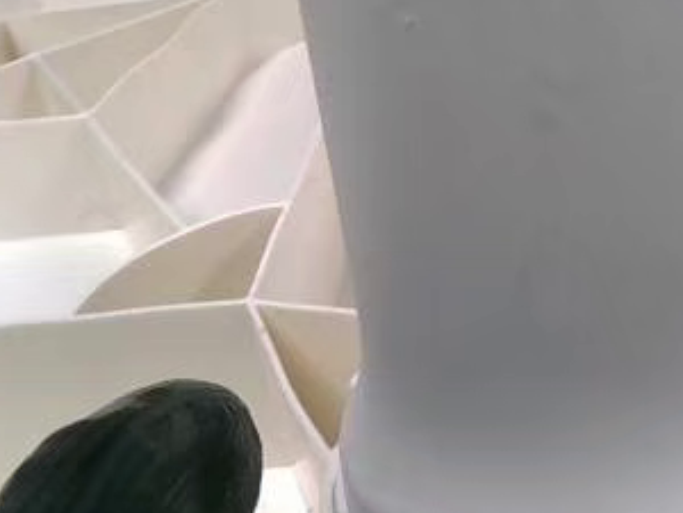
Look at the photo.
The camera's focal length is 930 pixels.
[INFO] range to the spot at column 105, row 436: 7.9 centimeters
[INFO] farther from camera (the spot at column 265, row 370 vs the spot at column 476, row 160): the spot at column 265, row 370
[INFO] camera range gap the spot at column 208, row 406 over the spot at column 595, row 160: 2.6 centimeters
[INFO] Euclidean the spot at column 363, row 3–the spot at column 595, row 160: 2.0 centimeters
